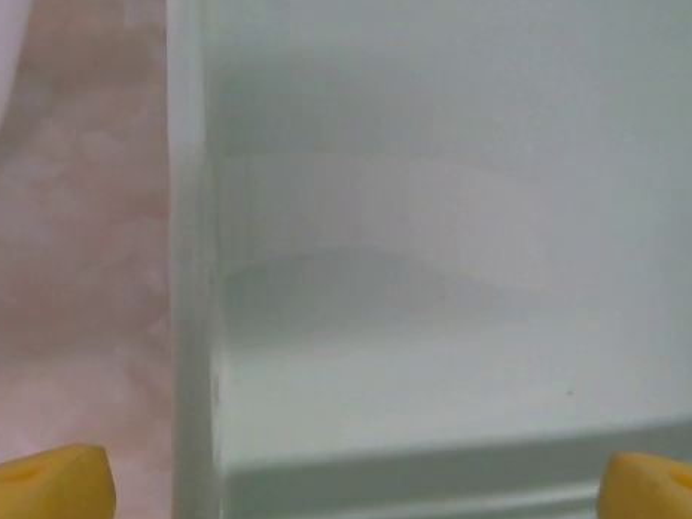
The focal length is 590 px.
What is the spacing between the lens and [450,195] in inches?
8.17

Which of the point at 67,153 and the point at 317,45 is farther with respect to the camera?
the point at 317,45

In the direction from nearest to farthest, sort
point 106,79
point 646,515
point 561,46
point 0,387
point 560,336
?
point 646,515 → point 0,387 → point 106,79 → point 560,336 → point 561,46

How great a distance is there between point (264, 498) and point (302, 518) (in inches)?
0.53

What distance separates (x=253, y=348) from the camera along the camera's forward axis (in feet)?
0.60

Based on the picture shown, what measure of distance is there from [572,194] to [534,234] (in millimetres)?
24

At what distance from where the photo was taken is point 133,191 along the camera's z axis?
0.597 feet

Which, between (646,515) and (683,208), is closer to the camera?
(646,515)

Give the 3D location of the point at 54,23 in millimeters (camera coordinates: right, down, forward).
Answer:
(-91, -74, 184)

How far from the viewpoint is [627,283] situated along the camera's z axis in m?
0.22

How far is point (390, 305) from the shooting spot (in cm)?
19.6

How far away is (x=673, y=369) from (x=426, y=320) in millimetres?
101

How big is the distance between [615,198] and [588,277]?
0.04m

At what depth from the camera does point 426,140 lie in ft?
0.69

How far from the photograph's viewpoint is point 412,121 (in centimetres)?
20.9

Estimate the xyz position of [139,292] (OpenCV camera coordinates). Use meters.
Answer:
(-0.062, 0.010, 0.177)

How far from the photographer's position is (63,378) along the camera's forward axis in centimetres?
16.7

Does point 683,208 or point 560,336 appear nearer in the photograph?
point 560,336

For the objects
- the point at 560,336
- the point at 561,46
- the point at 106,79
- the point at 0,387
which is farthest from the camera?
the point at 561,46

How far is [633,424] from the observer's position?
21.0 centimetres

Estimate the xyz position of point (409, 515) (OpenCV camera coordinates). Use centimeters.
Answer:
(2.0, 8.1, 18.4)

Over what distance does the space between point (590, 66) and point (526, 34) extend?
30 millimetres

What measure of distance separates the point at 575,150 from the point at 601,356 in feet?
0.26
